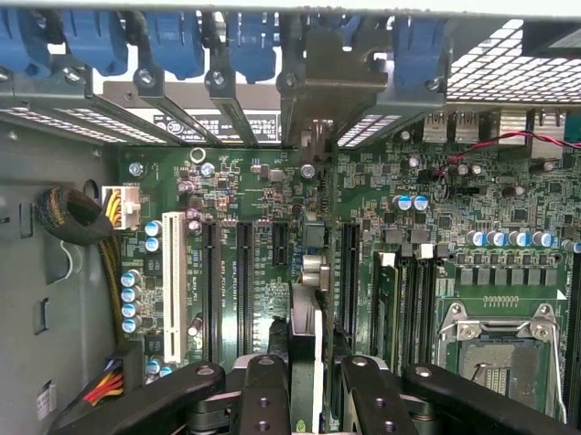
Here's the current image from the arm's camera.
- Could you tell me how far apart the motherboard at [253, 190] and the gpu at [306, 319] really are?
- 10.1 cm
- From where this photo was taken, how far away is the gpu at [306, 319]?
- Around 13.1 cm.
- is the camera less than 30 cm away from the motherboard at [253, 190]
True or false?
- True.
- From the camera, how far is the spot at [508, 343]?
- It's about 21.9 cm away.
- For my depth test, please say which of the spot at [392, 397] and the CPU socket at [501, 349] is the farther object.
- The CPU socket at [501, 349] is the farther one.
- closest to cam between the spot at [103, 255] and the spot at [30, 270]?
- That's the spot at [30, 270].
